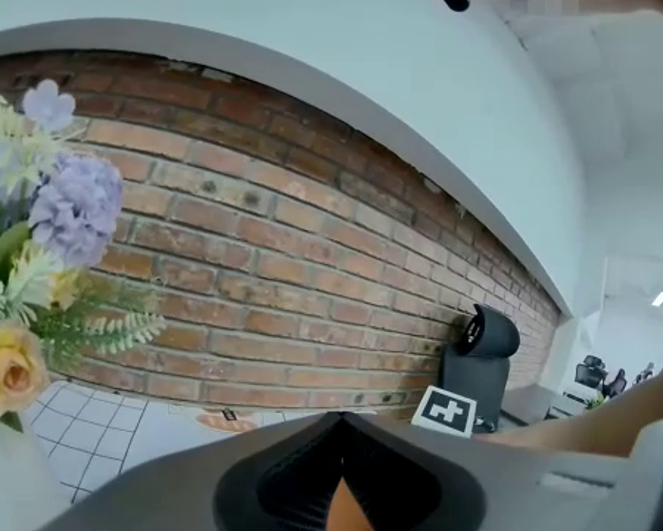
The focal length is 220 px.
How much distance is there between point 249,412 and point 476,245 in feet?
2.92

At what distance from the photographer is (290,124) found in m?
0.46

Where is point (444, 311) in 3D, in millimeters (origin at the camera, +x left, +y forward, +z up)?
(-376, 676, -146)

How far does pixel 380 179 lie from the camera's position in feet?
1.81

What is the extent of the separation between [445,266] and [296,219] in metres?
0.49

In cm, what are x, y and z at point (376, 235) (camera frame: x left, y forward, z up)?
(-11.1, 55.2, 7.7)

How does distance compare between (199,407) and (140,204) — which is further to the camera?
(199,407)

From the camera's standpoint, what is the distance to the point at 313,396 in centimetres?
48.9

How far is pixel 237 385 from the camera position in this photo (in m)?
0.42

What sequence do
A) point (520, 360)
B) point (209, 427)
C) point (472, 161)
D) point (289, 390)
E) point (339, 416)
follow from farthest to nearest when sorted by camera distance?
1. point (520, 360)
2. point (472, 161)
3. point (289, 390)
4. point (209, 427)
5. point (339, 416)

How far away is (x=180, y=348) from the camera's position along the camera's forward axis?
14.71 inches

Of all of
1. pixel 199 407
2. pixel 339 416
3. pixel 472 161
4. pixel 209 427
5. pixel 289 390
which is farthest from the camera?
pixel 472 161

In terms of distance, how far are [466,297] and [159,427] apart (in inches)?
37.12

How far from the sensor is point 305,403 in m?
0.48

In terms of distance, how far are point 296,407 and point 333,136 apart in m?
0.65

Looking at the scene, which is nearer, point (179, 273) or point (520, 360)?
point (179, 273)

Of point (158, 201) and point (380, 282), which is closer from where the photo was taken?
point (158, 201)

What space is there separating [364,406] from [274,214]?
0.56 meters

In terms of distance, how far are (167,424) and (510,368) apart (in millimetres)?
1570

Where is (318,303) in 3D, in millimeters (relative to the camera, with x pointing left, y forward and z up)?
(29, 493, -84)

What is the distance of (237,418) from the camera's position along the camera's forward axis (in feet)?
1.26

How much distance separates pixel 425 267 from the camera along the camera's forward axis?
24.71 inches

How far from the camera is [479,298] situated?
767 millimetres
